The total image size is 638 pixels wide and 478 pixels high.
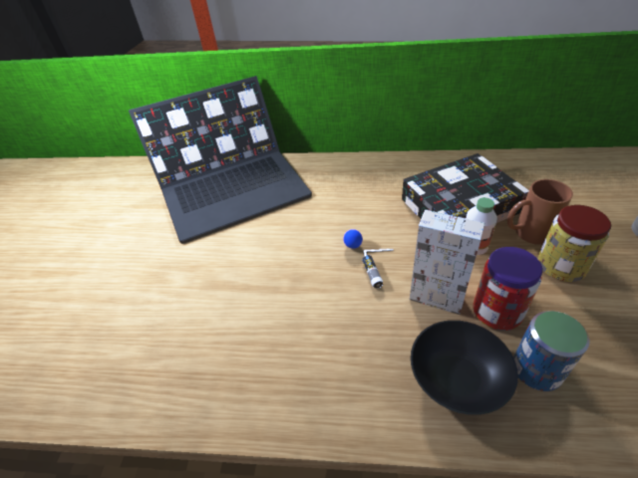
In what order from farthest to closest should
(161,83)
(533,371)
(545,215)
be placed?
(161,83) → (545,215) → (533,371)

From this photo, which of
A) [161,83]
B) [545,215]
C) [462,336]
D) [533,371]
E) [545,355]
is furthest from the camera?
[161,83]

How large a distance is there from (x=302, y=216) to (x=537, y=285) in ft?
1.651

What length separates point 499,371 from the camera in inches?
24.81

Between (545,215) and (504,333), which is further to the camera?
(545,215)

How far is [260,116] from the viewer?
109.0cm

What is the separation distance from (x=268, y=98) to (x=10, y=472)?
1.386 m

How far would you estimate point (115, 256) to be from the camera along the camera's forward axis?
2.957ft

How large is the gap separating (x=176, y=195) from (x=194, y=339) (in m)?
0.422

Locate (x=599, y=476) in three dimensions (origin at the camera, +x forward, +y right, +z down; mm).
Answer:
(540, 366, 310)

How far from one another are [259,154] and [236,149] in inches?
2.46

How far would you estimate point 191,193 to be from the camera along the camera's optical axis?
1.020m

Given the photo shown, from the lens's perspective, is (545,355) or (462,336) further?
(462,336)

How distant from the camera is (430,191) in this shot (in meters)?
0.884

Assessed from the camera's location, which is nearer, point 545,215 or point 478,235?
point 478,235

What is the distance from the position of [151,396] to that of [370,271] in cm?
43.4

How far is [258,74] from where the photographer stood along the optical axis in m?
1.080

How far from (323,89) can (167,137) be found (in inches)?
16.46

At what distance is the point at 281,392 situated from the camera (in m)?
0.653

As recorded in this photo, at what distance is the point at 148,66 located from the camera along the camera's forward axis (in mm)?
1089

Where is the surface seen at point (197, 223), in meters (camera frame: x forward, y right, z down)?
(0.940, -0.275, -0.035)

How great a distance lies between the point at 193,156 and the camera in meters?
1.054

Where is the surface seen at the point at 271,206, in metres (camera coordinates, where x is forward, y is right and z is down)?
(0.963, -0.110, -0.075)
